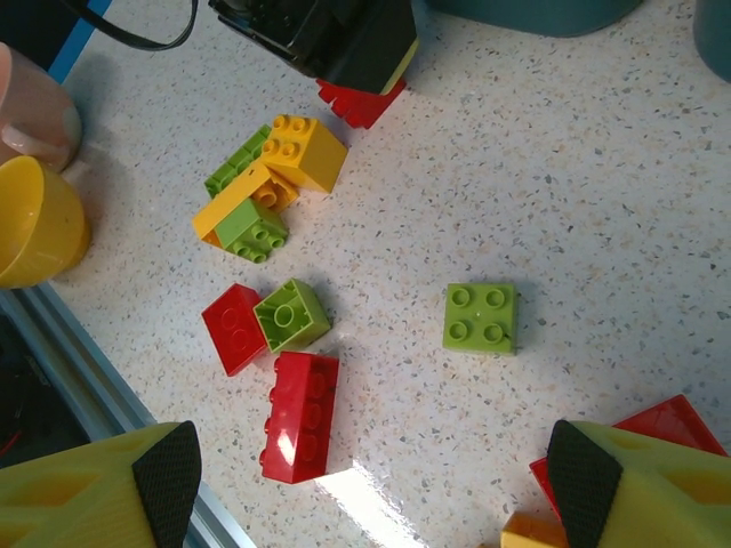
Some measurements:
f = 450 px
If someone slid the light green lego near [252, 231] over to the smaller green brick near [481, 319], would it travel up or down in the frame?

down

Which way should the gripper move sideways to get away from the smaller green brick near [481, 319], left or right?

left

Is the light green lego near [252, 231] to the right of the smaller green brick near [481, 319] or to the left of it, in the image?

left

